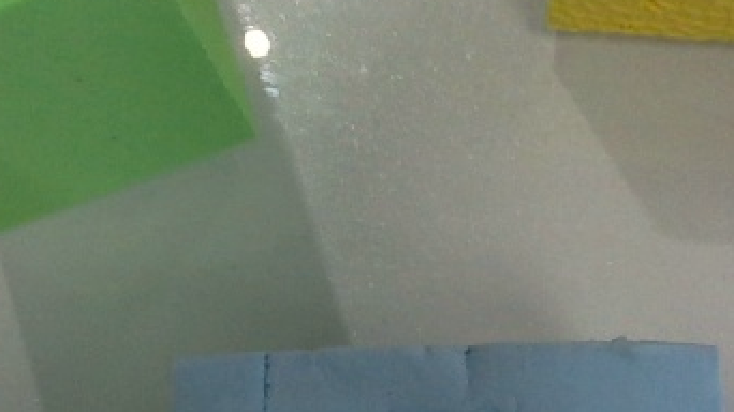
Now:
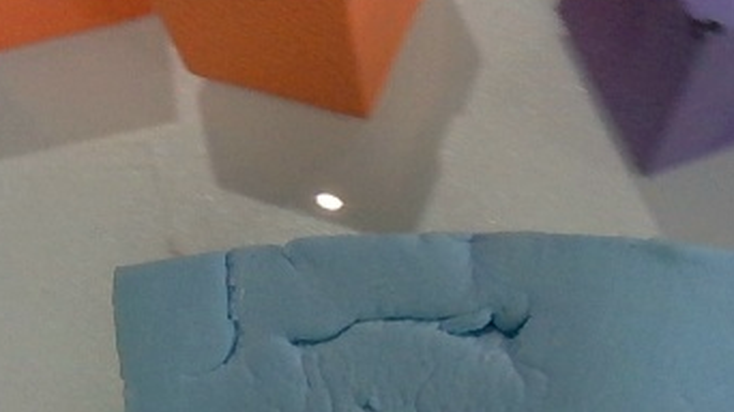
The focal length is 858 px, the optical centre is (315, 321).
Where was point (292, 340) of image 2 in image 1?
moved
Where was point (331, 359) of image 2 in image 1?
moved
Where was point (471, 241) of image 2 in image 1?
moved
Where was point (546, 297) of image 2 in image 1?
moved
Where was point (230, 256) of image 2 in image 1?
moved
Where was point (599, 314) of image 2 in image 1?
moved
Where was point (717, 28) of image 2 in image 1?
out of view
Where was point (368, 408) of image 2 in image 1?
moved
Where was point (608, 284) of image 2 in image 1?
moved
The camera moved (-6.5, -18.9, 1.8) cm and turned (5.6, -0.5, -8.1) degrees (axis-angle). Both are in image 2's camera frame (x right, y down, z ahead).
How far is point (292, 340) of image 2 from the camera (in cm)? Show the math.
Match in image 1: it moved, so can't triangulate
Estimated depth ≈ 7.7 cm
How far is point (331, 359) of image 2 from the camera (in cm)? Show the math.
Match in image 1: it moved, so can't triangulate
Estimated depth ≈ 7.5 cm
